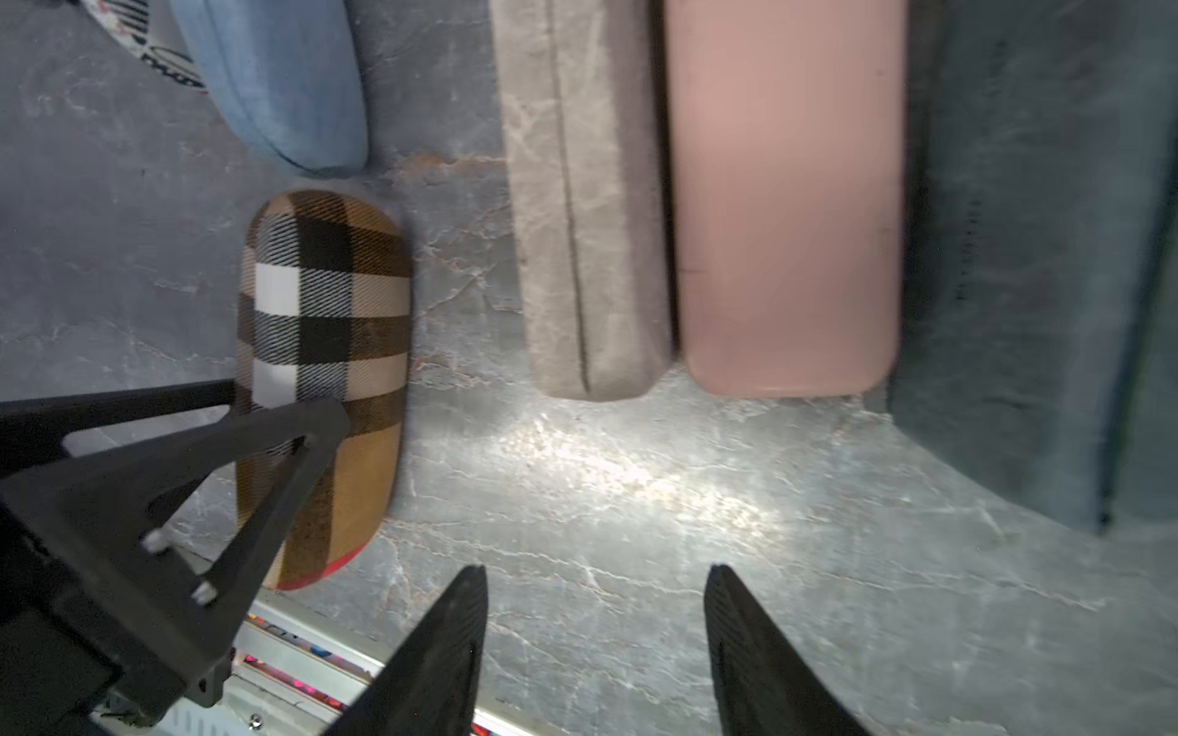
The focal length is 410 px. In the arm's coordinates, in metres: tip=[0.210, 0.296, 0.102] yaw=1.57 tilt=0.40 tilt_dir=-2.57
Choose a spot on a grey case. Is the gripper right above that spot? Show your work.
Grey case: pixel (580, 210)
Where the gripper would land: (639, 453)
Error right in the picture ≈ -0.010 m
Error up in the picture ≈ 0.084 m
Picture right, in the arm's axes = (cos(yaw), sin(yaw)) = (cos(1.57), sin(1.57)) = (0.001, 1.000)
Picture up, in the arm's axes = (-sin(yaw), cos(yaw)) = (-1.000, 0.001)
Move = error right × picture right + error up × picture up = -0.010 × (0.001, 1.000) + 0.084 × (-1.000, 0.001) = (-0.084, -0.010) m
New position = tip + move = (0.210, 0.296) + (-0.084, -0.010) = (0.126, 0.286) m
Distance to move = √((-0.084)² + (-0.010)²) = 0.085 m
Lined up (within 0.02 m)? 0.085 ≥ 0.02, so no
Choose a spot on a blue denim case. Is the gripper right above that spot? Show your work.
Blue denim case: pixel (281, 76)
Where the gripper would land: (639, 453)
Error right in the picture ≈ -0.117 m
Error up in the picture ≈ 0.131 m
Picture right, in the arm's axes = (cos(yaw), sin(yaw)) = (cos(1.57), sin(1.57)) = (0.001, 1.000)
Picture up, in the arm's axes = (-sin(yaw), cos(yaw)) = (-1.000, 0.001)
Move = error right × picture right + error up × picture up = -0.117 × (0.001, 1.000) + 0.131 × (-1.000, 0.001) = (-0.131, -0.117) m
New position = tip + move = (0.210, 0.296) + (-0.131, -0.117) = (0.079, 0.179) m
Distance to move = √((-0.131)² + (-0.117)²) = 0.176 m
Lined up (within 0.02 m)? 0.176 ≥ 0.02, so no
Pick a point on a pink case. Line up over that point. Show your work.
Pink case: pixel (784, 191)
Where the gripper would land: (639, 453)
Error right in the picture ≈ 0.047 m
Error up in the picture ≈ 0.094 m
Picture right, in the arm's axes = (cos(yaw), sin(yaw)) = (cos(1.57), sin(1.57)) = (0.001, 1.000)
Picture up, in the arm's axes = (-sin(yaw), cos(yaw)) = (-1.000, 0.001)
Move = error right × picture right + error up × picture up = 0.047 × (0.001, 1.000) + 0.094 × (-1.000, 0.001) = (-0.094, 0.047) m
New position = tip + move = (0.210, 0.296) + (-0.094, 0.047) = (0.116, 0.343) m
Distance to move = √((-0.094)² + 0.047²) = 0.105 m
Lined up before the move (within 0.02 m)? 0.105 ≥ 0.02, so no
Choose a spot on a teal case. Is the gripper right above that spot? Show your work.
Teal case: pixel (1051, 256)
Where the gripper would land: (639, 453)
Error right in the picture ≈ 0.102 m
Error up in the picture ≈ 0.073 m
Picture right, in the arm's axes = (cos(yaw), sin(yaw)) = (cos(1.57), sin(1.57)) = (0.001, 1.000)
Picture up, in the arm's axes = (-sin(yaw), cos(yaw)) = (-1.000, 0.001)
Move = error right × picture right + error up × picture up = 0.102 × (0.001, 1.000) + 0.073 × (-1.000, 0.001) = (-0.073, 0.102) m
New position = tip + move = (0.210, 0.296) + (-0.073, 0.102) = (0.137, 0.398) m
Distance to move = √((-0.073)² + 0.102²) = 0.125 m
Lined up (within 0.02 m)? 0.125 ≥ 0.02, so no
